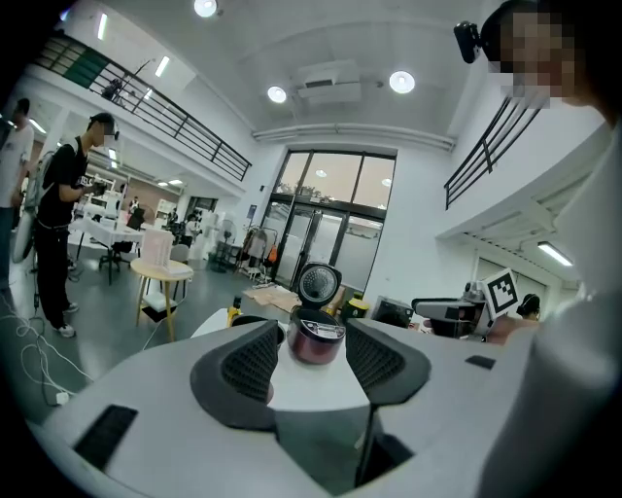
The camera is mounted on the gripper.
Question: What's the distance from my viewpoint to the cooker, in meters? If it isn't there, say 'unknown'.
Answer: Roughly 0.54 metres.

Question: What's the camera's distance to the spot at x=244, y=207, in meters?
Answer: The depth is 4.46 metres.

